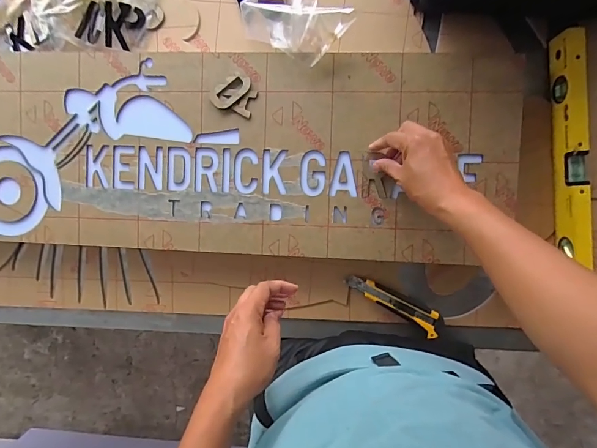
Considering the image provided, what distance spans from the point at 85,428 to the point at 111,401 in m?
0.14

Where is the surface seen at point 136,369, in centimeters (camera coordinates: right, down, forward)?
(-61.6, 55.3, 144.6)

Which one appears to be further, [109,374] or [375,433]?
[109,374]

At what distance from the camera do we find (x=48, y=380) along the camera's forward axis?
151.3cm

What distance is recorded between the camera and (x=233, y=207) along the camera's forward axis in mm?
584

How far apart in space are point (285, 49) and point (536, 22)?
0.38 m

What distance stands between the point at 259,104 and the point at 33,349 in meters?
1.53

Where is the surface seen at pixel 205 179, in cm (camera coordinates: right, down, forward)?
(-14.4, -6.9, 58.9)

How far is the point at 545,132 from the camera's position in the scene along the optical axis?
1.904ft

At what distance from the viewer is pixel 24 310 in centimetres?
67.6

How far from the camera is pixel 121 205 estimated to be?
0.60 metres

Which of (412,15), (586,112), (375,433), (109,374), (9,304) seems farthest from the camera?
(109,374)

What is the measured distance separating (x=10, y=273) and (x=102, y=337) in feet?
2.95

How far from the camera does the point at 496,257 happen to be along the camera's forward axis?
1.264 feet

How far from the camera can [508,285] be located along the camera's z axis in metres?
0.38

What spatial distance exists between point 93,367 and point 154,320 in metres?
1.07

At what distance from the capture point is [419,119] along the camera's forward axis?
21.80 inches

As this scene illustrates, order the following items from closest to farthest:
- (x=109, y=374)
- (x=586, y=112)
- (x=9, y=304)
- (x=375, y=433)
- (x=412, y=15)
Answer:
1. (x=375, y=433)
2. (x=586, y=112)
3. (x=412, y=15)
4. (x=9, y=304)
5. (x=109, y=374)

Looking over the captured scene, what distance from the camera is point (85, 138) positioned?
60.9cm

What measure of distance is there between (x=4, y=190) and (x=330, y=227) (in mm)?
535

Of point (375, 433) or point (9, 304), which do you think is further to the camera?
point (9, 304)

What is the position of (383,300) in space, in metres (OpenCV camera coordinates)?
(0.134, 0.121, 0.603)

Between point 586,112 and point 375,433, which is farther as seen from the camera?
point 586,112
